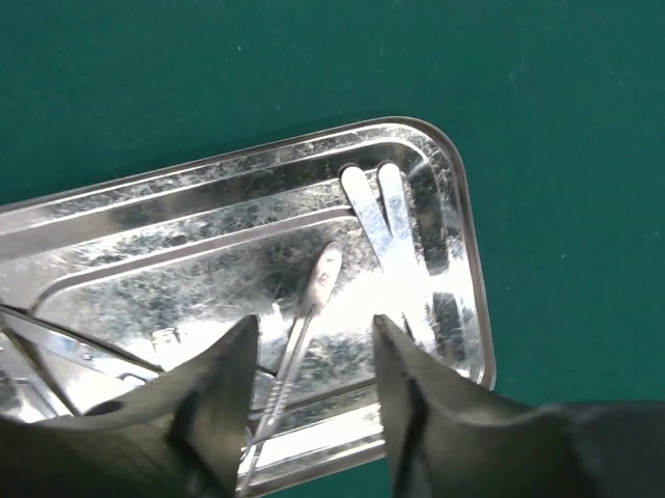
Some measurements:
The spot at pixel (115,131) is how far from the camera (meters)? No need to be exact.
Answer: 0.17 m
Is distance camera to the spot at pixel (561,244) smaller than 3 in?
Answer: No
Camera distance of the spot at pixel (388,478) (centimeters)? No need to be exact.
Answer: 22 cm
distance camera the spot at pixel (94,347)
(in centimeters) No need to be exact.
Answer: 18 cm
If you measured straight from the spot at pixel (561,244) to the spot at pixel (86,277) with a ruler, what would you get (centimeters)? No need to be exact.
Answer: 23 cm
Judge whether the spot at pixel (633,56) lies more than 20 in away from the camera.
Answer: No
